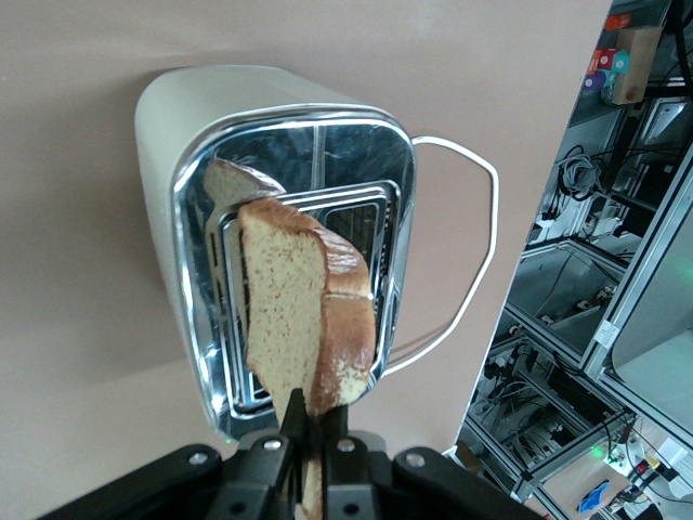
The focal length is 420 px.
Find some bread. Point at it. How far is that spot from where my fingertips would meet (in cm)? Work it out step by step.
Where the fingertips would meet: pixel (321, 414), depth ~ 16.4 cm
Bread: pixel (311, 327), depth ~ 14.4 cm
Ahead = object depth - fingertip depth = 14.4 - 16.4 = -2.0 cm
Right of the fingertips ~ -0.2 cm
Down from the fingertips ~ -3.7 cm
Straight-line distance = sqrt(ahead**2 + right**2 + down**2) = sqrt((-2.0)**2 + (-0.2)**2 + (-3.7)**2) = 4.2 cm
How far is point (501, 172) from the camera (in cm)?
57.8
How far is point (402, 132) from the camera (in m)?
0.244
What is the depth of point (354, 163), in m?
0.234
